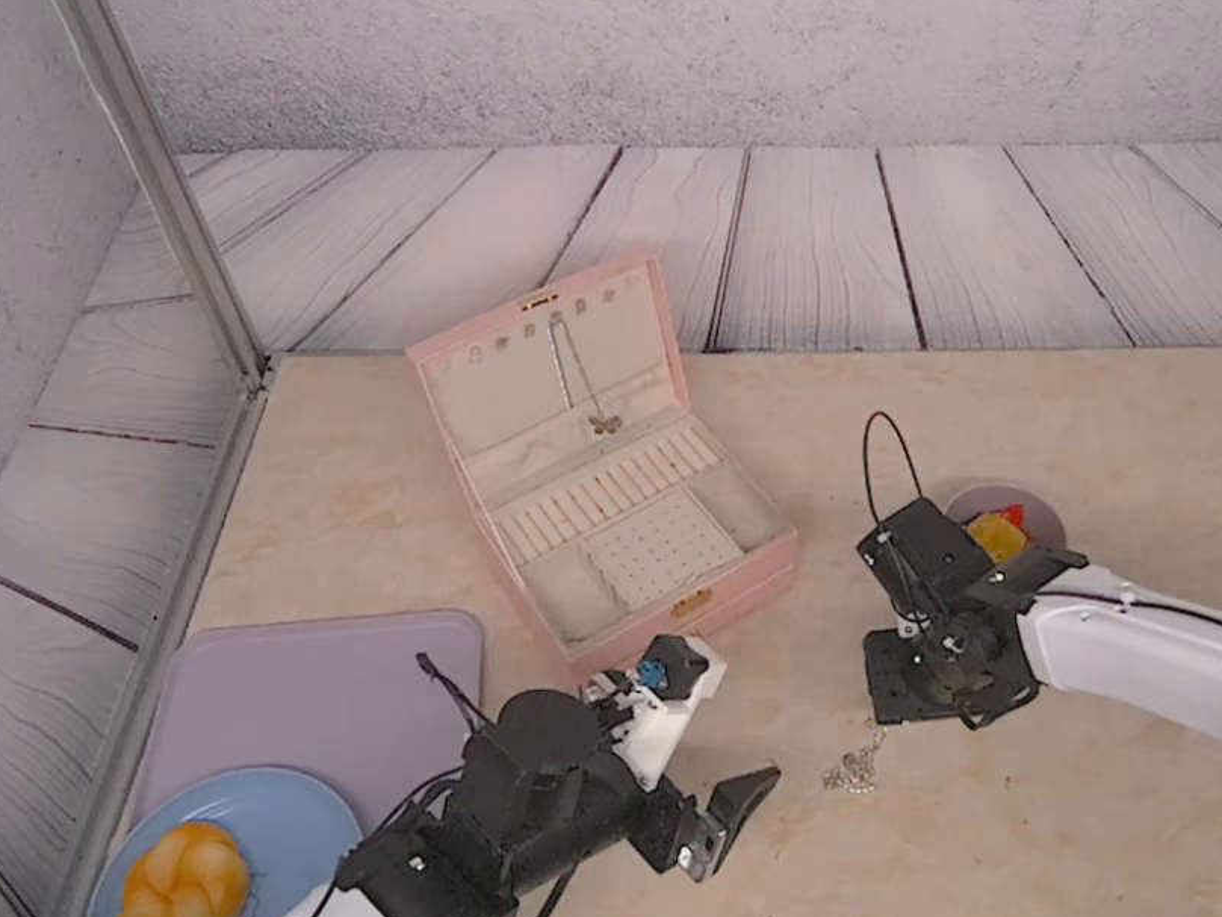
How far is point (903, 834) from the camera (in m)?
0.899
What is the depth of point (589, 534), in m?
0.998
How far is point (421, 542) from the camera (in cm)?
109.9
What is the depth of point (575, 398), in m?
1.023
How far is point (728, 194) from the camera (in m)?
1.117
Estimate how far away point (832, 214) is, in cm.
113.8
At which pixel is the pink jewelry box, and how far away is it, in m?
(608, 516), 1.018 m
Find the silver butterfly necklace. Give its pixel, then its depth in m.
(558, 327), 0.978 m
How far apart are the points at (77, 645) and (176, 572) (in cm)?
17.3
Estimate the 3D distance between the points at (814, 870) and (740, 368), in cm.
54.8
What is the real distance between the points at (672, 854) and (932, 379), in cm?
66.3
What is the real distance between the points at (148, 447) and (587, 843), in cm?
65.6
